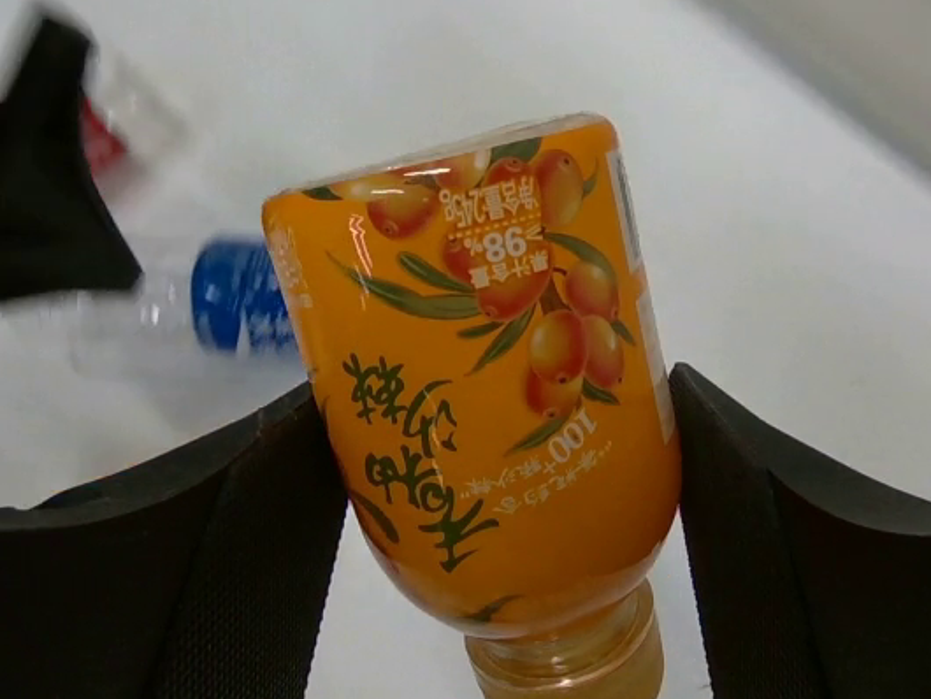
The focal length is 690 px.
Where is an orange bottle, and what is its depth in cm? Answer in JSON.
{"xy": [483, 399], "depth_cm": 9.9}
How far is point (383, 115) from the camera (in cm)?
46.3
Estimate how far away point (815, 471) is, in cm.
8.7
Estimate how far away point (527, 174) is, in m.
0.096
